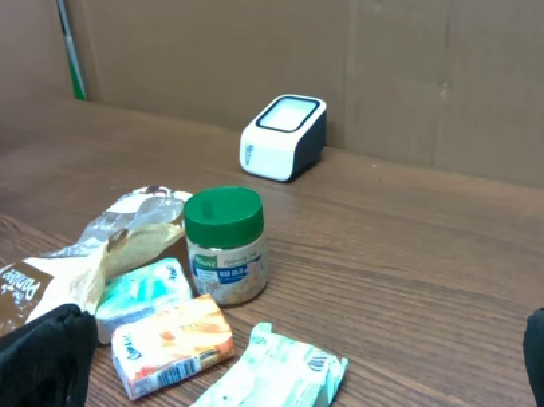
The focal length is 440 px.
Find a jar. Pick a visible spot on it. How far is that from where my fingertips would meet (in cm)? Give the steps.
Where the fingertips would meet: pixel (316, 329), depth ~ 9.5 cm
Jar: pixel (224, 220), depth ~ 34.3 cm
Ahead = object depth - fingertip depth = 34.3 - 9.5 = 24.8 cm
Right of the fingertips ~ -7.3 cm
Down from the fingertips ~ 0.5 cm
Total distance = sqrt(ahead**2 + right**2 + down**2) = sqrt(24.8**2 + (-7.3)**2 + 0.5**2) = 25.9 cm
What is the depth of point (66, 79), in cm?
105.1
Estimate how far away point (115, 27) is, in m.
0.89
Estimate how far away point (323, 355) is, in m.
0.29
